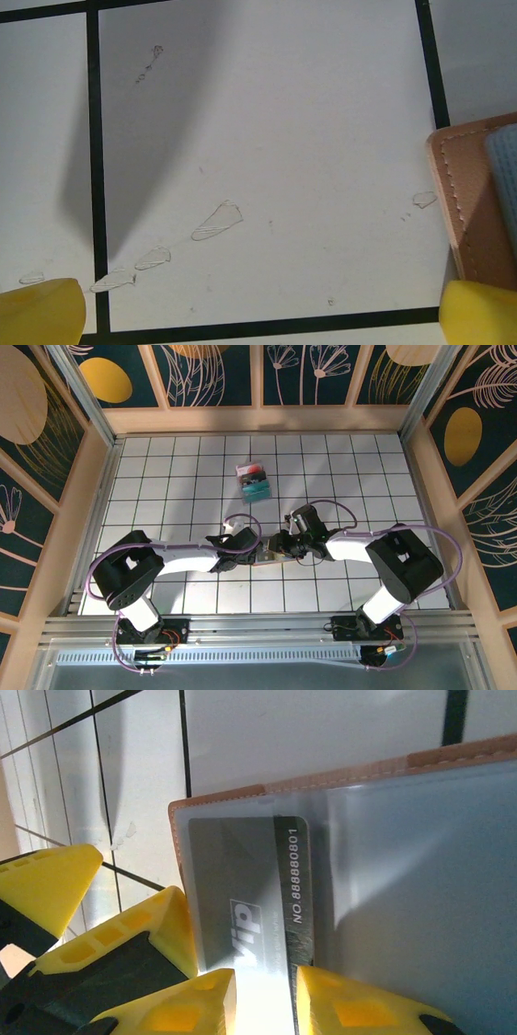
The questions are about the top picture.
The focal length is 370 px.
**Question:** Along the approach direction, how far must the gripper still advance to reach the pinkish-tan leather card holder near 466,210 (inches)? Format: JSON
**Answer:** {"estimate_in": 0.4}

**Question:** Gripper needs to go left or right to reach the pinkish-tan leather card holder near 466,210? Format: JSON
**Answer:** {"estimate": "right"}

